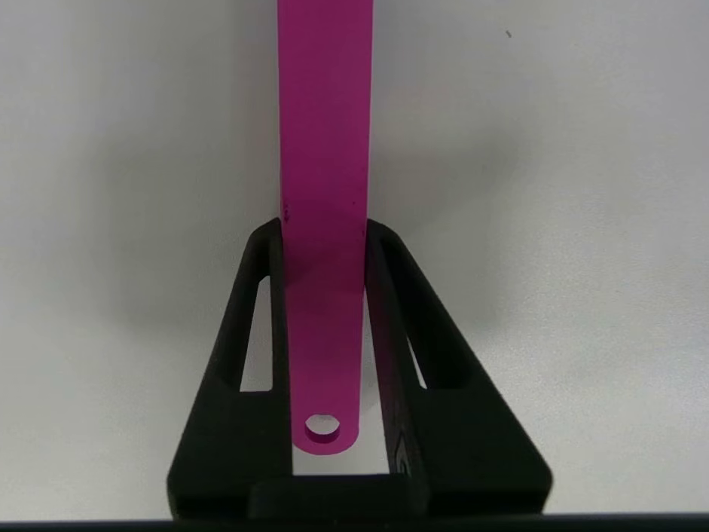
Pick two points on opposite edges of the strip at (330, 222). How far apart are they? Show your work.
Real size ≈ 1.9 cm
Endpoints: (282, 222), (366, 222)
Apparent size = 366 - 282 = 84 px
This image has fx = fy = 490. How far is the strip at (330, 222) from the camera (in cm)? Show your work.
Distance from the camera = focal length * real size / apparent size = 490 * 1.9 / 84 = 11.1 cm
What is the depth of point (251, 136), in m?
0.122
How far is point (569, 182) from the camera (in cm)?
12.0
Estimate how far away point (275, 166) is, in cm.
12.4
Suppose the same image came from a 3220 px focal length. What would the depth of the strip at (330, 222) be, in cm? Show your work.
Distance from the camera = focal length * real size / apparent size = 3220 * 1.9 / 84 = 72.8 cm
